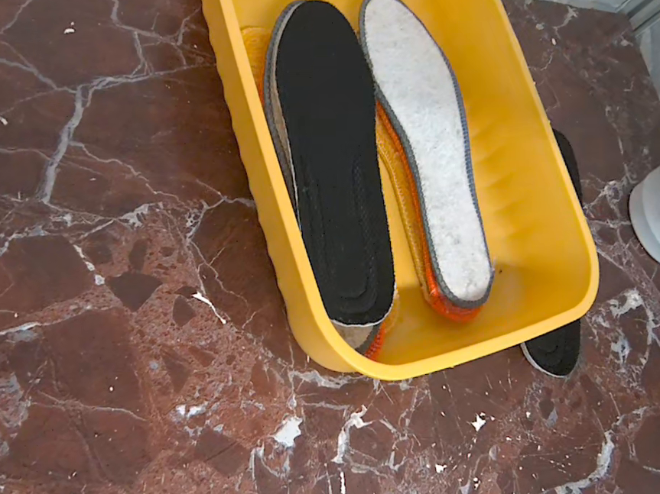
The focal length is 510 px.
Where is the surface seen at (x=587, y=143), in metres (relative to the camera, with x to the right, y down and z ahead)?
(0.268, -0.100, 0.580)

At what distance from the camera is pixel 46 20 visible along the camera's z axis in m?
0.34

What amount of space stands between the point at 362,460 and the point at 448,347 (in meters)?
0.09

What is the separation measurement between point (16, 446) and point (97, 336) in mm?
68

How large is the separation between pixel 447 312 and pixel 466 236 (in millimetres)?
59

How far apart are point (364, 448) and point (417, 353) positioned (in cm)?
7.0

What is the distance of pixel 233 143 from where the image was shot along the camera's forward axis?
377 millimetres

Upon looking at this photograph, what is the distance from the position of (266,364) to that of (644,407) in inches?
14.44

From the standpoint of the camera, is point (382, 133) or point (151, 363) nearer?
point (151, 363)

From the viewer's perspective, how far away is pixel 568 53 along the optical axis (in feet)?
2.03

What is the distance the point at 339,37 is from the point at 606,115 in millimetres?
365

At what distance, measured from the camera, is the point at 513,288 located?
439 mm

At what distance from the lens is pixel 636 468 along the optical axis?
460 mm

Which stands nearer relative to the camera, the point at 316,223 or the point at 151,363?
the point at 151,363

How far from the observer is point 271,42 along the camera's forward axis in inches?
15.33

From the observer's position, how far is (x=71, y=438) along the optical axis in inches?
10.44

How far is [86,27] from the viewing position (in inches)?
13.79

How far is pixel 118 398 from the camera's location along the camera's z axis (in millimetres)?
282

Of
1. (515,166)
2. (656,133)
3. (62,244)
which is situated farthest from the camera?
(656,133)

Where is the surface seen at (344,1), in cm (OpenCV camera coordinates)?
(1.0, -19.9, 46.6)

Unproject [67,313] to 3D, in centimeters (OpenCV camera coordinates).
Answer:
(-15.3, 3.6, 28.4)

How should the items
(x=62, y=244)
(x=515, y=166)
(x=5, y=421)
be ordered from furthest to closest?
(x=515, y=166) > (x=62, y=244) > (x=5, y=421)

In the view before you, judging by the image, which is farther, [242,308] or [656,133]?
[656,133]
